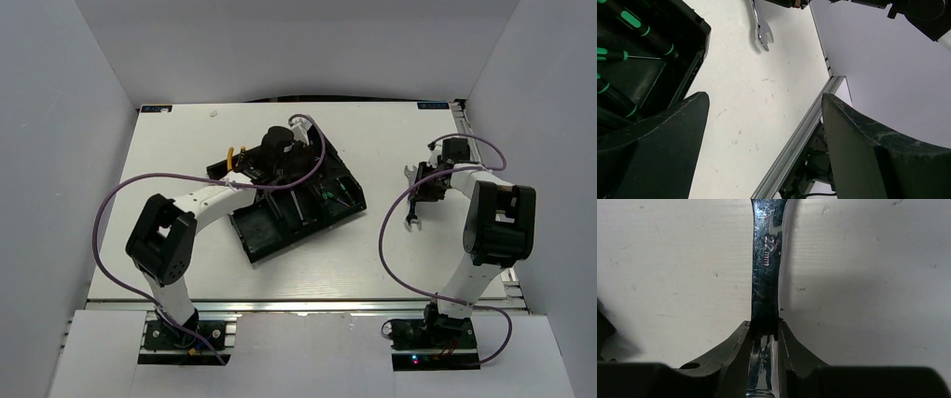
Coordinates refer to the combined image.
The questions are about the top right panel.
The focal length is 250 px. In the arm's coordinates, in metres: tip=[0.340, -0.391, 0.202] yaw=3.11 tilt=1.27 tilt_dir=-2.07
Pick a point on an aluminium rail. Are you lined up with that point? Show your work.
Aluminium rail: pixel (791, 151)
Going straight down, the gripper lands at: (632, 99)
Gap right in the picture ≈ 0.319 m
Gap up in the picture ≈ -0.095 m
Picture right, in the arm's axes = (cos(yaw), sin(yaw)) = (cos(3.11), sin(3.11)) = (-1.000, 0.032)
Picture up, in the arm's axes = (-sin(yaw), cos(yaw)) = (-0.032, -1.000)
Move = gap right × picture right + gap up × picture up = 0.319 × (-1.000, 0.032) + (-0.095) × (-0.032, -1.000) = (-0.316, 0.105) m
Goal = tip + move = (0.340, -0.391) + (-0.316, 0.105) = (0.024, -0.286) m
Length of the move = √((-0.316)² + 0.105²) = 0.333 m
Lined up (within 0.02 m)? 0.333 ≥ 0.02, so no
